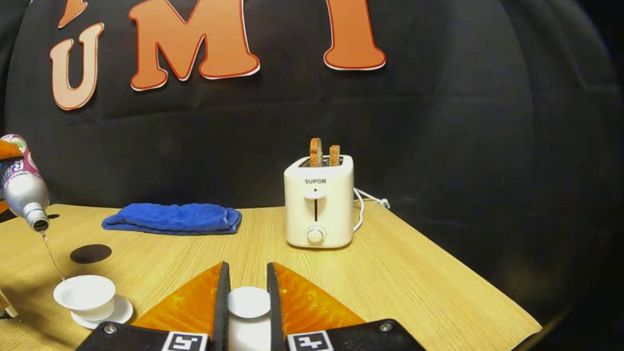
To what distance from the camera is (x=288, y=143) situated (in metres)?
0.638

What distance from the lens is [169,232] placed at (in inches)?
20.36

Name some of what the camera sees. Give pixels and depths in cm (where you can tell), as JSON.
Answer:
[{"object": "white teacup lid", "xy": [248, 304], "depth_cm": 11.3}, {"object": "toaster", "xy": [318, 202], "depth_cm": 42.6}, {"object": "dark round coaster", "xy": [90, 254], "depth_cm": 36.5}, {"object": "blue cloth", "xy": [173, 218], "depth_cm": 56.5}, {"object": "counter", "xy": [410, 291], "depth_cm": 29.8}, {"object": "bottle", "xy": [24, 190]}]

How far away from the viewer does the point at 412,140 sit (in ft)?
2.079

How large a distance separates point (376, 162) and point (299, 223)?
1.023 feet

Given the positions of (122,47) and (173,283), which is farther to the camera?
(122,47)

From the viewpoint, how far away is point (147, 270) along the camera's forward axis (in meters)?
0.357

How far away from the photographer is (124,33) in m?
0.482

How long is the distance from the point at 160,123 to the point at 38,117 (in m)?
0.617

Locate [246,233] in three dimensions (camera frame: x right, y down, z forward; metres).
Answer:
(-0.140, 0.148, 0.543)

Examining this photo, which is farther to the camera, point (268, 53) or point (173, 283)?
point (268, 53)

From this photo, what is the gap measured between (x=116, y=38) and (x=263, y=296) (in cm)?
83.3

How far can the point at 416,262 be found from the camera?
36.6cm

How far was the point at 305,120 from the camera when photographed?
0.617 metres

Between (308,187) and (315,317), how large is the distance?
328 millimetres

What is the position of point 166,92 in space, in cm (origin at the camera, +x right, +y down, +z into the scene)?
(-37.5, -24.8, 55.9)

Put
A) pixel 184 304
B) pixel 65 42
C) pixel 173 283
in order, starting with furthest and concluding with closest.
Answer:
1. pixel 65 42
2. pixel 173 283
3. pixel 184 304

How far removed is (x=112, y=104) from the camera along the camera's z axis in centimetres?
54.7
